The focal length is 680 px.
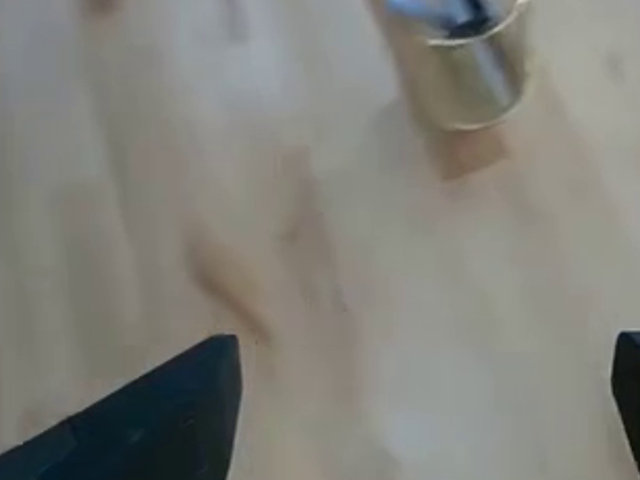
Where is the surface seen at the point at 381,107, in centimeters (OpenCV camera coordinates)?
(4.4, -9.4, 47.8)

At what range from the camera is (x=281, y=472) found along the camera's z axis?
0.415 m

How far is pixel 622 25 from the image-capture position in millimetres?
442

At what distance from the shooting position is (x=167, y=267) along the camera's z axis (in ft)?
1.600

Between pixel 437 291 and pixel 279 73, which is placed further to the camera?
pixel 279 73

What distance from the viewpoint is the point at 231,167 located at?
1.637ft

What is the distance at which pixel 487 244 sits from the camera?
1.383 ft

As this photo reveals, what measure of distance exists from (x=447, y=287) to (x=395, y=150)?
105 millimetres

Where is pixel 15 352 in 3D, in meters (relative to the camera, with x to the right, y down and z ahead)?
(-0.215, 0.080, 0.502)

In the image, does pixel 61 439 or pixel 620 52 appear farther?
pixel 620 52

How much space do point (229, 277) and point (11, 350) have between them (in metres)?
0.171

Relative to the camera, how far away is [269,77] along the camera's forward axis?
516 mm

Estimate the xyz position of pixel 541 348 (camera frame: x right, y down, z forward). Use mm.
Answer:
(133, 64, 391)

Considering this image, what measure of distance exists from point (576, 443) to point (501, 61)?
0.741 ft

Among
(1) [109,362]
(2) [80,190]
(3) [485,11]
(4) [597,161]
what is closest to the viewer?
(3) [485,11]

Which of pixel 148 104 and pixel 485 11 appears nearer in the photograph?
pixel 485 11

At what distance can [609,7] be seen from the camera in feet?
1.475

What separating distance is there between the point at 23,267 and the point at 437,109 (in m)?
0.326

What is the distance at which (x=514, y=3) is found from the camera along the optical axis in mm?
372

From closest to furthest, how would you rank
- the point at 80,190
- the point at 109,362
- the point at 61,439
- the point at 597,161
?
the point at 61,439
the point at 597,161
the point at 109,362
the point at 80,190

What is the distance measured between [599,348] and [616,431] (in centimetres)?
4.8

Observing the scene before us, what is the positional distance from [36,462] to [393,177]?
40.3 cm

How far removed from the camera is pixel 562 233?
16.11 inches
